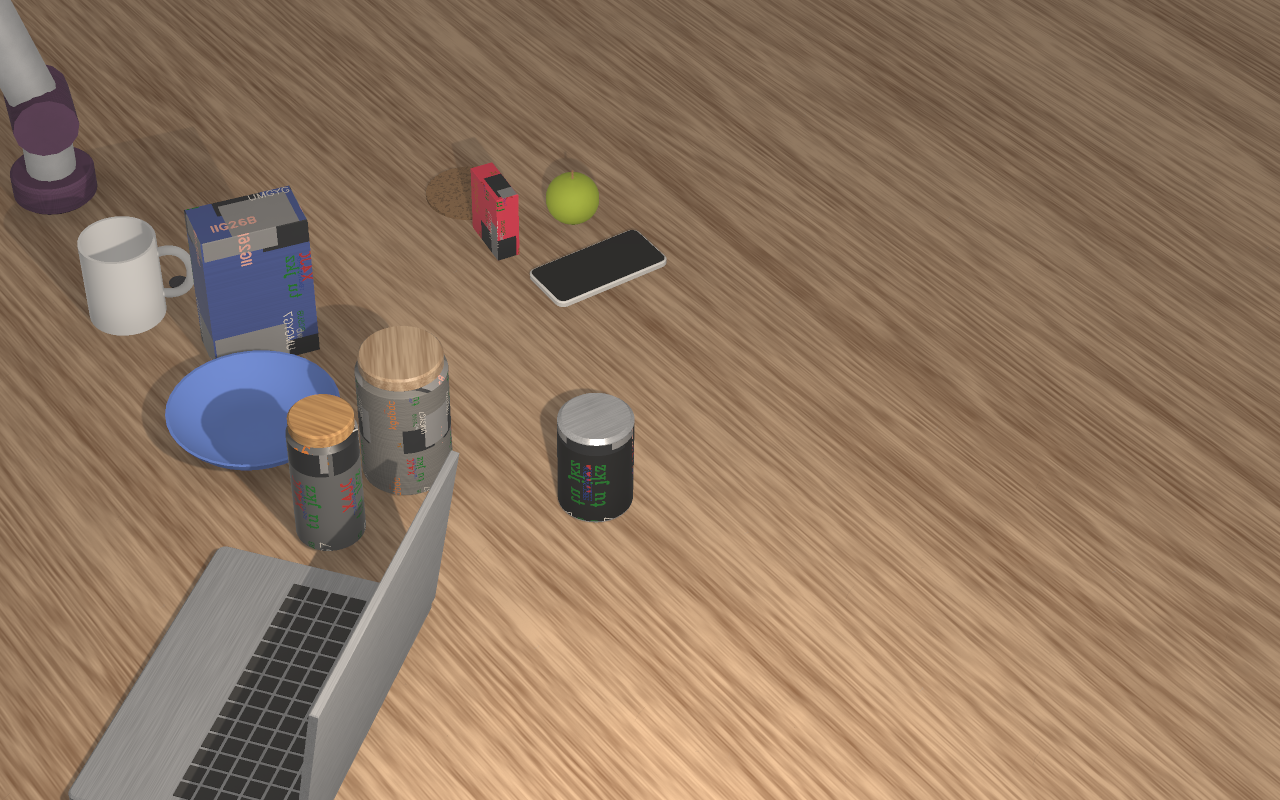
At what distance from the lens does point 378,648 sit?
80.02 inches

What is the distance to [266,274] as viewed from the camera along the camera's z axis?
7.936 ft

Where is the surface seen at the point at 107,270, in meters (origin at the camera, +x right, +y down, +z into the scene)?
(-0.548, -0.133, 2.464)

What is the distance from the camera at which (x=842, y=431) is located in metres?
2.43

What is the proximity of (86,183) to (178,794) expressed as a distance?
0.88m

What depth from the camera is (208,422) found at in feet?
7.92

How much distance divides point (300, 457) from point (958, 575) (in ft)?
2.07

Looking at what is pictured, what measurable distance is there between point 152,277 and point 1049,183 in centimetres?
101.8

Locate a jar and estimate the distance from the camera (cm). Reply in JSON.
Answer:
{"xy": [325, 472], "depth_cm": 221.5}

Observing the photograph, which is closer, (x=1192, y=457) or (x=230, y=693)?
(x=230, y=693)

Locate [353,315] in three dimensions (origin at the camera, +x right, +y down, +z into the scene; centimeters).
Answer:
(-30.6, -9.0, 255.3)

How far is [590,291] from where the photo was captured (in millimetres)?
2578

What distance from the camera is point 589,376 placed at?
248.6 cm

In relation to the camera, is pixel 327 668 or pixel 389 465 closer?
pixel 327 668

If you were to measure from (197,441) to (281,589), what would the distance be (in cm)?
22.8

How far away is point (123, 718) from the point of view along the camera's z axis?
2.12m

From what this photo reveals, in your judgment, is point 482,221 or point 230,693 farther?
point 482,221

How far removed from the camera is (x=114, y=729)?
82.96 inches

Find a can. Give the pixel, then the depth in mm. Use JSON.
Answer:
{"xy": [595, 457], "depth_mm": 2263}
